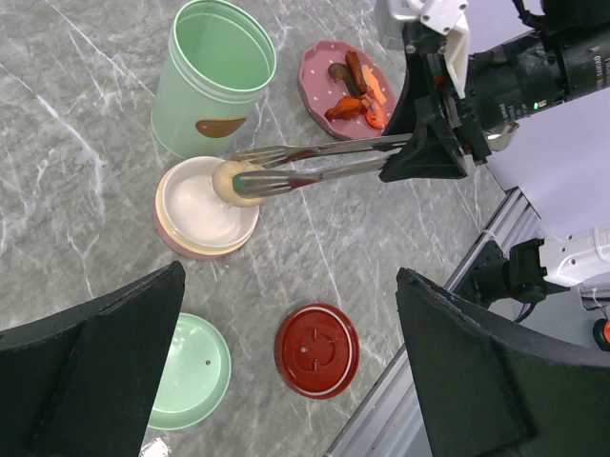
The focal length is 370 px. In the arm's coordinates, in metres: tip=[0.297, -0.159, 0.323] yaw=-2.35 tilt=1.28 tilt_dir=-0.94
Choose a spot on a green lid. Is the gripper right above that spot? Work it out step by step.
Green lid: at (193, 385)
Where the gripper would land: (168, 335)
Offset right in the image ≈ 0.029 m
Offset up in the image ≈ -0.050 m
Image right, in the arm's axes = (cos(yaw), sin(yaw)) = (cos(-2.35), sin(-2.35)) = (-0.703, -0.711)
Image up, in the arm's axes = (-sin(yaw), cos(yaw)) = (0.711, -0.703)
Move = offset right × image right + offset up × image up = 0.029 × (-0.703, -0.711) + (-0.050) × (0.711, -0.703) = (-0.056, 0.015) m
Target = tip + move = (0.297, -0.159) + (-0.056, 0.015) = (0.241, -0.144) m
Distance to move = √((-0.056)² + 0.015²) = 0.058 m
Lined up (within 0.02 m)? 0.058 ≥ 0.02, so no
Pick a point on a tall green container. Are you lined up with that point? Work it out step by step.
Tall green container: at (219, 69)
Where the gripper would land: (168, 335)
Offset right in the image ≈ 0.005 m
Offset up in the image ≈ 0.303 m
Image right, in the arm's axes = (cos(yaw), sin(yaw)) = (cos(-2.35), sin(-2.35)) = (-0.703, -0.711)
Image up, in the arm's axes = (-sin(yaw), cos(yaw)) = (0.711, -0.703)
Move = offset right × image right + offset up × image up = 0.005 × (-0.703, -0.711) + 0.303 × (0.711, -0.703) = (0.212, -0.217) m
Target = tip + move = (0.297, -0.159) + (0.212, -0.217) = (0.509, -0.376) m
Distance to move = √(0.212² + (-0.217)²) = 0.303 m
Lined up (within 0.02 m)? 0.303 ≥ 0.02, so no
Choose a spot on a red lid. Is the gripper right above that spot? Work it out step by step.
Red lid: at (316, 338)
Where the gripper would land: (168, 335)
Offset right in the image ≈ 0.182 m
Offset up in the image ≈ 0.006 m
Image right, in the arm's axes = (cos(yaw), sin(yaw)) = (cos(-2.35), sin(-2.35)) = (-0.703, -0.711)
Image up, in the arm's axes = (-sin(yaw), cos(yaw)) = (0.711, -0.703)
Move = offset right × image right + offset up × image up = 0.182 × (-0.703, -0.711) + 0.006 × (0.711, -0.703) = (-0.124, -0.134) m
Target = tip + move = (0.297, -0.159) + (-0.124, -0.134) = (0.173, -0.293) m
Distance to move = √((-0.124)² + (-0.134)²) = 0.183 m
Lined up (within 0.02 m)? 0.183 ≥ 0.02, so no
